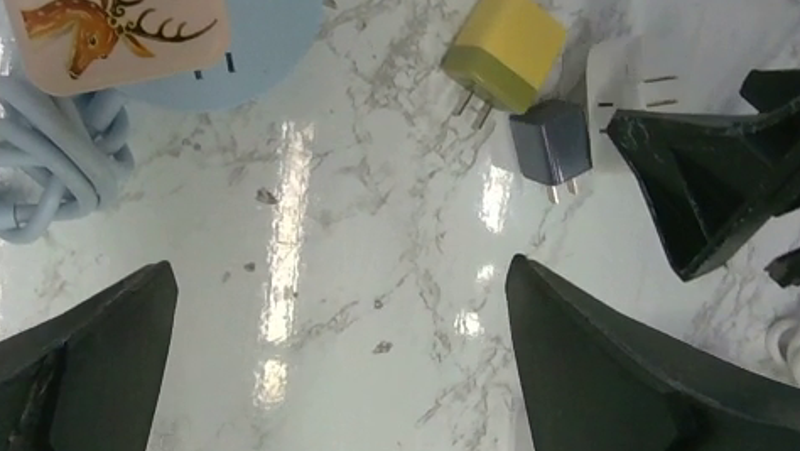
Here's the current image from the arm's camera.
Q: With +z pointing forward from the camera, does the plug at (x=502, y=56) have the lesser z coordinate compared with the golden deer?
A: no
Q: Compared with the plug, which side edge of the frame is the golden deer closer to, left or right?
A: left
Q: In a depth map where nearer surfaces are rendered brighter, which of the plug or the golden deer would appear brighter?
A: the golden deer
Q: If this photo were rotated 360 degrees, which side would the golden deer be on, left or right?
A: left
